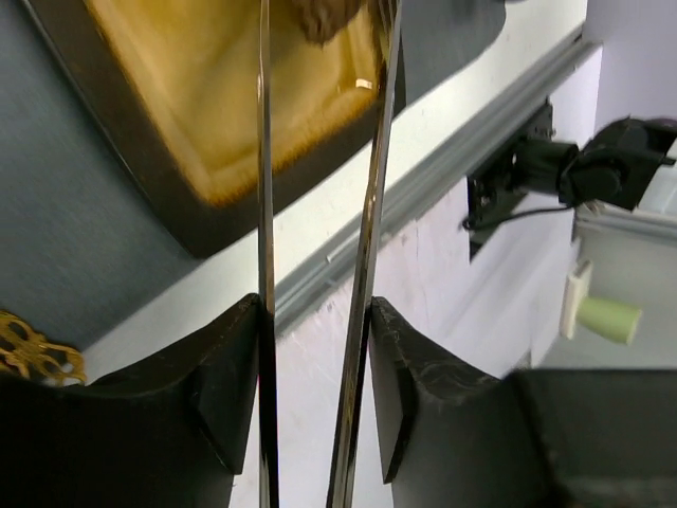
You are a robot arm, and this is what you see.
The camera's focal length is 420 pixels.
I want to know how far the spot at pixel [635, 106] is from the camera. Answer: roughly 642 millimeters
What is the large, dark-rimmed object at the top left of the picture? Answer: It appears to be a tray or shallow pan with a dark rim and a yellowish-brown interior.
Looking at this photo, what's the depth of the spot at [201, 169]? Answer: roughly 217 millimeters
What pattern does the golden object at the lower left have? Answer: A looping, openwork pattern.
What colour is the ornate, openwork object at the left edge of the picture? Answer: The ornate, openwork object is gold.
Range to the spot at pixel [208, 355]? Answer: roughly 91 millimeters
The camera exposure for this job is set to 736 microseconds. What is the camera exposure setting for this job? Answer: The camera exposure is set to 736 microseconds.
